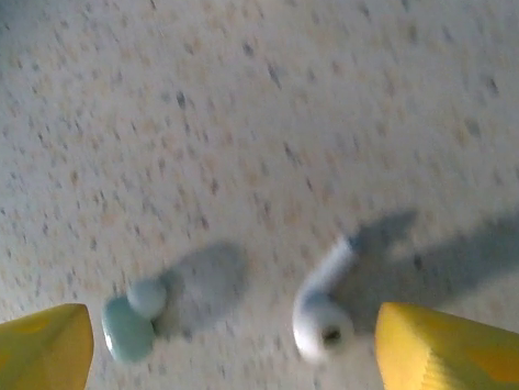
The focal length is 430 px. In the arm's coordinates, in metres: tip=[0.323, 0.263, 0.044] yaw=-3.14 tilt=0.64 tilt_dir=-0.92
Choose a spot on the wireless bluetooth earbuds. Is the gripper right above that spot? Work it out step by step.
Wireless bluetooth earbuds: pixel (323, 308)
Spot straight below the gripper: (279, 290)
Gap right in the picture ≈ 0.013 m
Gap up in the picture ≈ -0.003 m
Picture right, in the arm's axes = (cos(yaw), sin(yaw)) = (cos(-3.14), sin(-3.14)) = (-1.000, -0.002)
Picture up, in the arm's axes = (-sin(yaw), cos(yaw)) = (0.002, -1.000)
Move = gap right · picture right + gap up · picture up = 0.013 · (-1.000, -0.002) + (-0.003) · (0.002, -1.000) = (-0.013, 0.003) m
Goal = tip + move = (0.323, 0.263) + (-0.013, 0.003) = (0.310, 0.266) m
Length of the move = √((-0.013)² + 0.003²) = 0.013 m
Lined up (within 0.02 m)? 0.013 < 0.02, so yes
